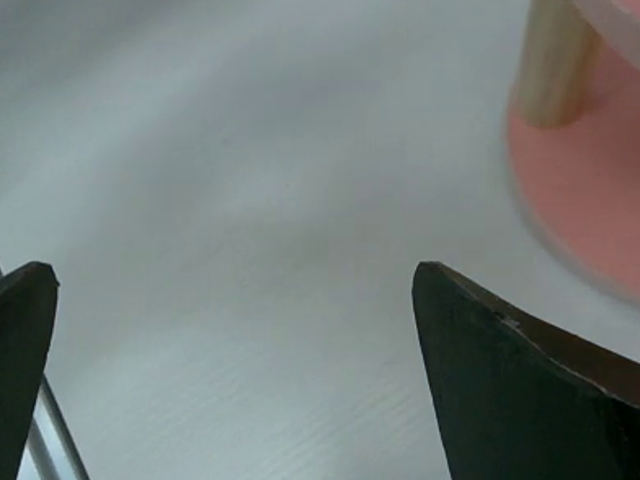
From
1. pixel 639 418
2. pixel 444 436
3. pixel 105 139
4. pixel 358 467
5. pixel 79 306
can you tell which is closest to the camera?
pixel 639 418

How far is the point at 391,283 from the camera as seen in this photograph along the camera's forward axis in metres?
0.342

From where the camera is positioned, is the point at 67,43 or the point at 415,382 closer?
the point at 415,382

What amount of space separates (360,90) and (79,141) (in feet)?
0.617

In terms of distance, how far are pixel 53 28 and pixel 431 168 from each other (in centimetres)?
29.9

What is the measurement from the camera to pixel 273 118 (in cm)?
38.8

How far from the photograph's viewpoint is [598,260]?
0.304 m

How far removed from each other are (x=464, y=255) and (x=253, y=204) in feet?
0.393

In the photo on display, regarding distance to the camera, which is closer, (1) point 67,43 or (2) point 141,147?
(2) point 141,147

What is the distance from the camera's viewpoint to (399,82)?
37.9 cm

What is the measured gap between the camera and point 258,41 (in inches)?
16.10

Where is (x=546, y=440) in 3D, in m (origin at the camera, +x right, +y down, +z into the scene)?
(0.030, 0.027, 0.093)

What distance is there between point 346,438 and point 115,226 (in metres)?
0.184

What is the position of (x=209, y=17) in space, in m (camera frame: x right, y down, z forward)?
(-0.075, -0.153, 0.424)

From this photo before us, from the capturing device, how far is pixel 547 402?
0.300 feet

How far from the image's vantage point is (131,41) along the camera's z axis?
43.0 centimetres

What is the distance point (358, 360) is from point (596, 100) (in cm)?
17.4

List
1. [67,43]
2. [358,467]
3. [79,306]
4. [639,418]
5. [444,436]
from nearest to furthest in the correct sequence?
[639,418]
[444,436]
[358,467]
[79,306]
[67,43]

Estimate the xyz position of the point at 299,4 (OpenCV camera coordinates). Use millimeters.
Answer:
(-13, -156, 412)

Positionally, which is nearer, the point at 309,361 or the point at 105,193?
the point at 309,361

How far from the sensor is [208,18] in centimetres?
42.3

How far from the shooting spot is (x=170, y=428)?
33.9cm

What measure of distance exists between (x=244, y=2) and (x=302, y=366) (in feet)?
0.805
